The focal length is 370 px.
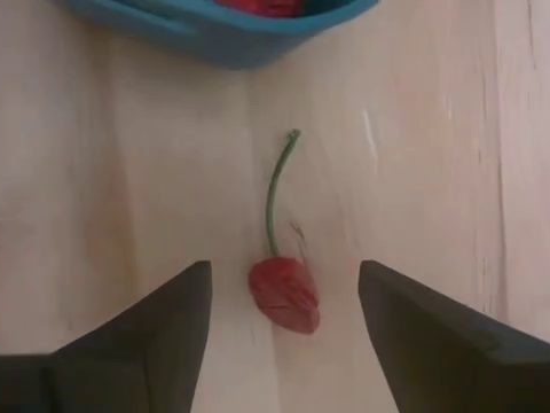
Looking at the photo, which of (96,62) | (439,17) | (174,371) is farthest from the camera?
(439,17)

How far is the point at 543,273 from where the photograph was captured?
0.151 m

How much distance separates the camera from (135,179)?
119mm

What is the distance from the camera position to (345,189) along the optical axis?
133mm

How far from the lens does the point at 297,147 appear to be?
0.420ft

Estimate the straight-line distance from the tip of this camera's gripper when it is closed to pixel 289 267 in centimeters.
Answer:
1.7

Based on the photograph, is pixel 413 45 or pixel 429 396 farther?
pixel 413 45

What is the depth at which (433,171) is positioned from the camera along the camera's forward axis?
0.139m

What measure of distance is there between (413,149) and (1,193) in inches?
5.45

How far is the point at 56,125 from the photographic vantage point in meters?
0.113

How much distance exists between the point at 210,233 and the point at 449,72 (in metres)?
0.103

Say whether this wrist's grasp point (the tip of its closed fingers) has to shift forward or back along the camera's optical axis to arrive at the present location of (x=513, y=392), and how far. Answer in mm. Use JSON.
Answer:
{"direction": "back", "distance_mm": 56}

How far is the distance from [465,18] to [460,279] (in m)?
0.095

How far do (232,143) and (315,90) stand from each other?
0.034m

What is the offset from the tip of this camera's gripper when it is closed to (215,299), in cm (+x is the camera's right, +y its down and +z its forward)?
(-2.5, 1.3, 1.7)

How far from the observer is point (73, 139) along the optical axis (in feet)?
0.375

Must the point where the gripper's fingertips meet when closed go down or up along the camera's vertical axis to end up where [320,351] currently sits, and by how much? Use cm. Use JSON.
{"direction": "down", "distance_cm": 3.4}

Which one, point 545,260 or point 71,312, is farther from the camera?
point 545,260

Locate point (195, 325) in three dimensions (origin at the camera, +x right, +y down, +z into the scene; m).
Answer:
(-0.018, 0.027, 0.083)

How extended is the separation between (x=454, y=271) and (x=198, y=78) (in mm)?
116

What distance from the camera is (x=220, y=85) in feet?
0.399

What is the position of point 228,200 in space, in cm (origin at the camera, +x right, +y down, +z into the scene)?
(-1.6, -0.2, 12.5)

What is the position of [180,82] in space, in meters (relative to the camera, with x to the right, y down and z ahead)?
(-0.031, -0.040, 0.119)

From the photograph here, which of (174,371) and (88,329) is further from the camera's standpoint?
(88,329)

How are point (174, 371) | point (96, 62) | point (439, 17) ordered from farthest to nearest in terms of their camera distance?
point (439, 17) > point (96, 62) > point (174, 371)

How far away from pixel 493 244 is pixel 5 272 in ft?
0.567

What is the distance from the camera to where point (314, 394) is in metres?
0.137
